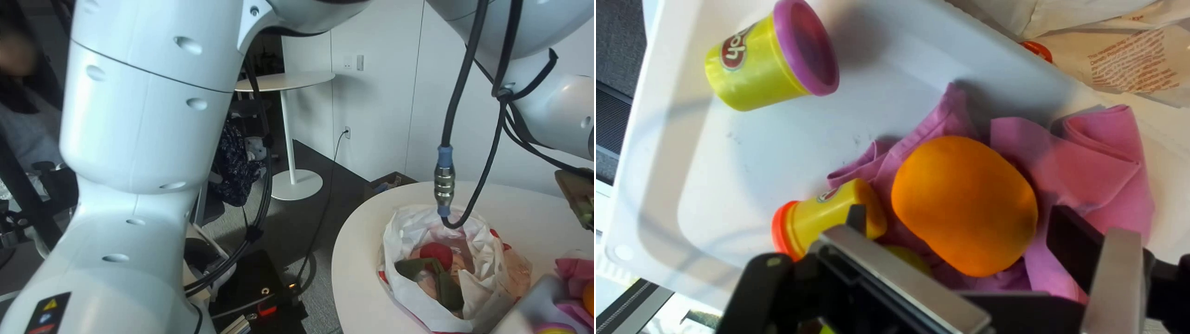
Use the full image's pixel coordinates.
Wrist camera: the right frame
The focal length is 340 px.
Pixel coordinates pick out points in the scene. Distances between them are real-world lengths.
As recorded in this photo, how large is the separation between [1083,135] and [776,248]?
0.616ft

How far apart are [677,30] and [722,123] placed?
0.184 feet

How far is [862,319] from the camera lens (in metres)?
0.096

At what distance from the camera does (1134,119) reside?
0.589 feet

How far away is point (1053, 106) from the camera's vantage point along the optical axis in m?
0.201

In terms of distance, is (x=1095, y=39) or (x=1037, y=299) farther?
(x=1095, y=39)

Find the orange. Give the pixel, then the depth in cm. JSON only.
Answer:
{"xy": [965, 206], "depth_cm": 14.7}

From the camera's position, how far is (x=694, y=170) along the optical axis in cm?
22.8

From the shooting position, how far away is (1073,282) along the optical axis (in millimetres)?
178

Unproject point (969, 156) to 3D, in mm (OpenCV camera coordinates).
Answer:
(34, -6, 154)

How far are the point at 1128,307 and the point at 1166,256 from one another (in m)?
0.198

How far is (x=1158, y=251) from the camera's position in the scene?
22.9cm

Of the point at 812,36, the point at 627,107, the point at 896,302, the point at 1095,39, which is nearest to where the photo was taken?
the point at 896,302

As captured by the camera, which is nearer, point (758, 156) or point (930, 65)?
point (930, 65)

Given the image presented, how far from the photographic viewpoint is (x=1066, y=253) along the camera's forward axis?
146 mm

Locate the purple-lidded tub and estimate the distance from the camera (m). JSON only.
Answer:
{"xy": [758, 60], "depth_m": 0.162}

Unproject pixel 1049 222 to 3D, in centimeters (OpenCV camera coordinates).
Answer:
(7.5, 2.6, 16.6)

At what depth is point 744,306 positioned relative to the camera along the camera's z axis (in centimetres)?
8.3

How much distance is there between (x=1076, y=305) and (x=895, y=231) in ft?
0.427
